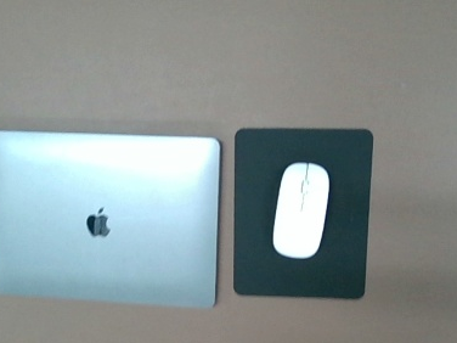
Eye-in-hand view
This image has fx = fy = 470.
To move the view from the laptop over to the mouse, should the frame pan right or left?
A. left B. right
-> B. right
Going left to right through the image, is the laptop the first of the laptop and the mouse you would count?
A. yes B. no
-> A. yes
